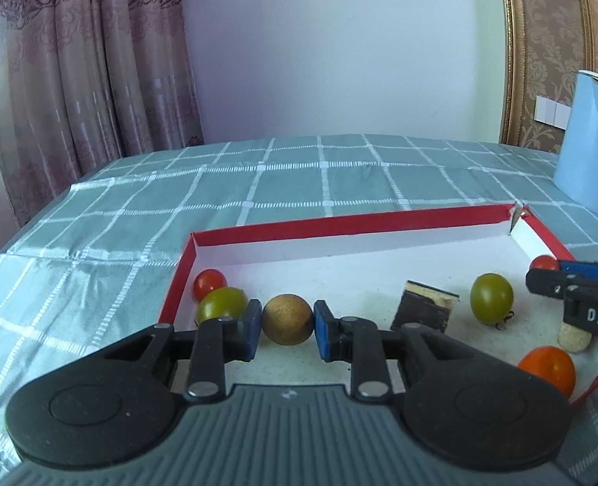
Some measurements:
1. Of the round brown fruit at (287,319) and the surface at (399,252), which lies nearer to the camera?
The round brown fruit at (287,319)
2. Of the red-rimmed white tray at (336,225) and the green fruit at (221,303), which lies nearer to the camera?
The green fruit
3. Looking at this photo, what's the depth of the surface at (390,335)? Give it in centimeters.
9.5 centimeters
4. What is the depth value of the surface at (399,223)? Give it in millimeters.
243 millimeters
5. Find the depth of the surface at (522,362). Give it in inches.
5.0 inches
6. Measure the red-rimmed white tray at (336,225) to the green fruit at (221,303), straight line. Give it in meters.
0.116 meters
